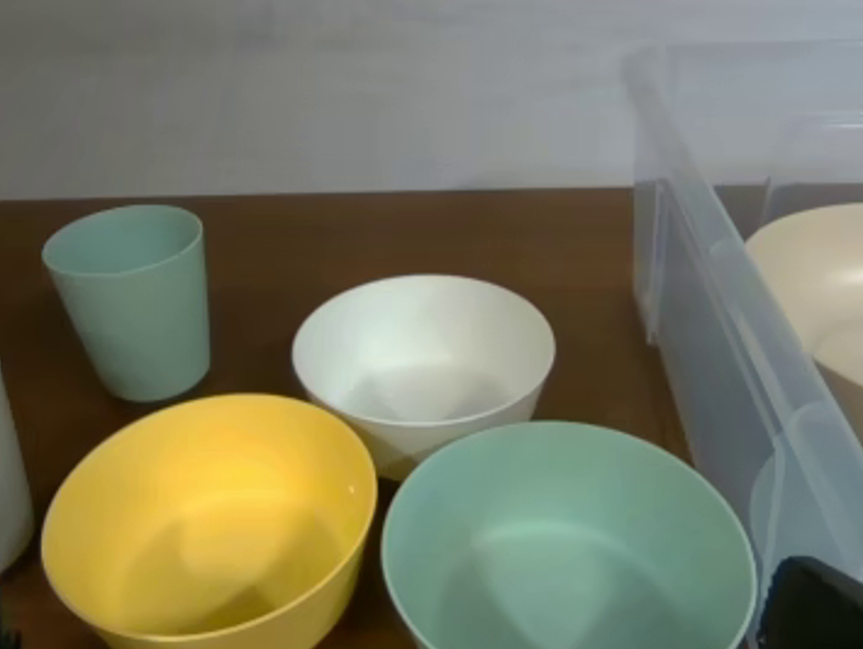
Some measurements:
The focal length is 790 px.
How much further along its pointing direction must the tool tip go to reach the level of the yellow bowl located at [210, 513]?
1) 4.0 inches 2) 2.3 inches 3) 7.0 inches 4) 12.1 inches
3
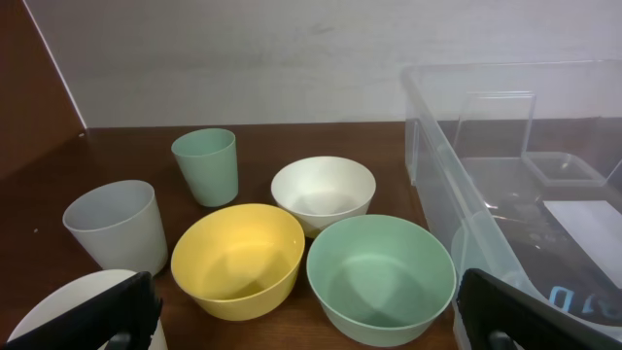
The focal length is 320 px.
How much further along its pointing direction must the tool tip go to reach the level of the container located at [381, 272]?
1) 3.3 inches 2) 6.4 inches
2
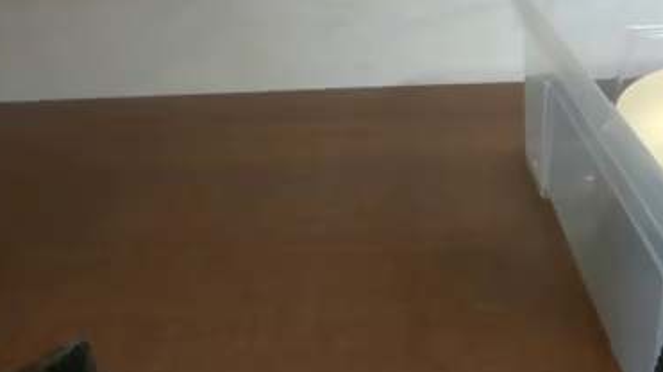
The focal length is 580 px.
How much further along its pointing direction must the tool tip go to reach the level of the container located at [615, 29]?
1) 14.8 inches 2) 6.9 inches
1
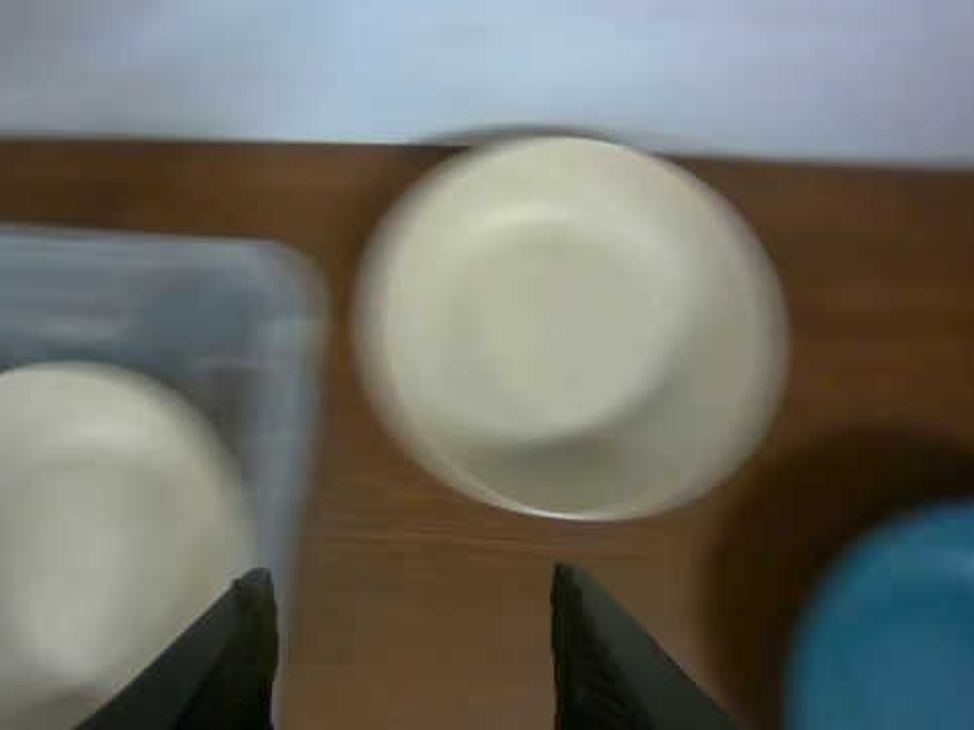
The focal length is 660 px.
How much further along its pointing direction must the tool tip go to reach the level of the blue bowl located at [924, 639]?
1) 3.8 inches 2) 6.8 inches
2
